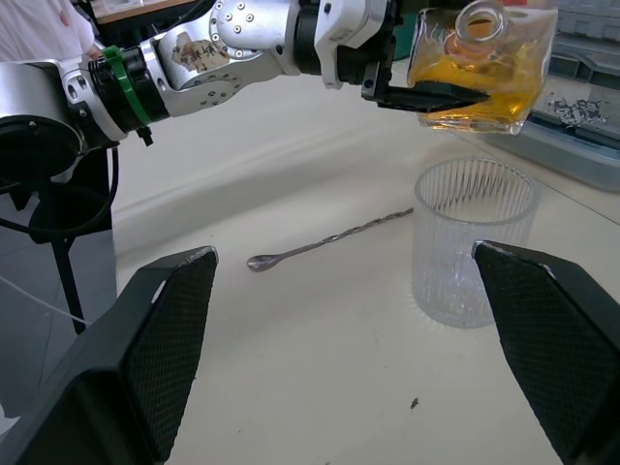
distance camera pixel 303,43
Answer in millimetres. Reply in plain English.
Measured from the camera, pixel 303,43 is 272 millimetres away.
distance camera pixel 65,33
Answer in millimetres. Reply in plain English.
Measured from the camera, pixel 65,33 is 982 millimetres away.
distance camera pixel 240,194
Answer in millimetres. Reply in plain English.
Measured from the camera, pixel 240,194 is 409 millimetres away.
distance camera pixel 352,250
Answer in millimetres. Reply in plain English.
Measured from the camera, pixel 352,250 is 323 millimetres away.
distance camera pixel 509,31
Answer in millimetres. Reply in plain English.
Measured from the camera, pixel 509,31 is 225 millimetres away.
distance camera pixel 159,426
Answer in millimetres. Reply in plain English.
Measured from the camera, pixel 159,426 is 67 millimetres away.
